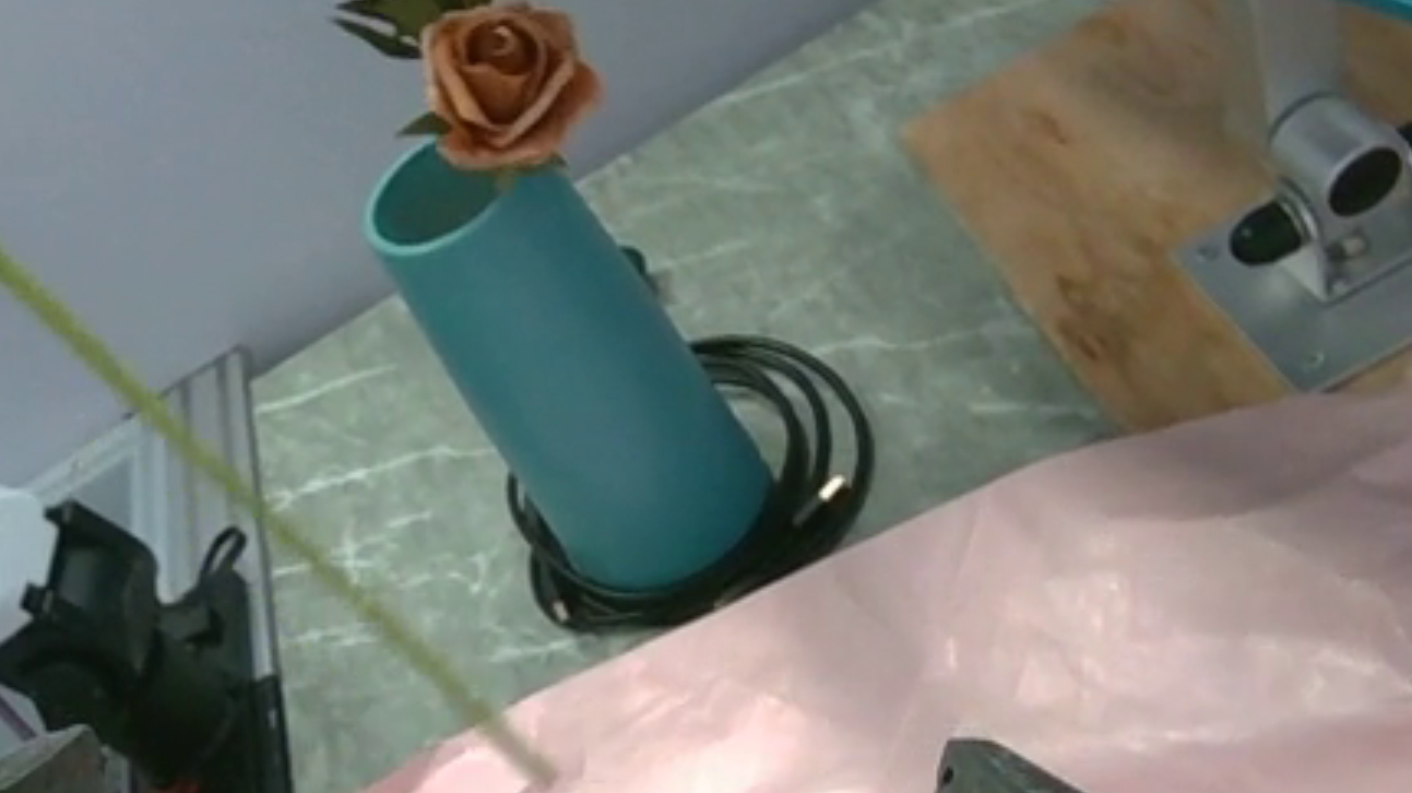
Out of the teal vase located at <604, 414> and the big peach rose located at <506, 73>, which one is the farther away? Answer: the teal vase
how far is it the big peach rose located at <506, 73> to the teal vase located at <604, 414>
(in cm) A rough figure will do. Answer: 18 cm
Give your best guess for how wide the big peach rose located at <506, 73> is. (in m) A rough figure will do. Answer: 0.05 m
